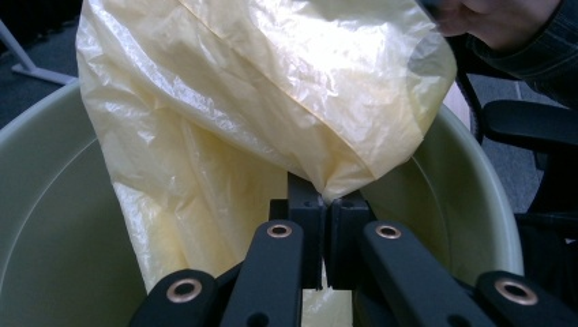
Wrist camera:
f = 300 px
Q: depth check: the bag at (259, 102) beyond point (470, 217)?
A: No
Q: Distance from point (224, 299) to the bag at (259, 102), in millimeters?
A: 54
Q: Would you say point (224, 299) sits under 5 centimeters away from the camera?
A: No
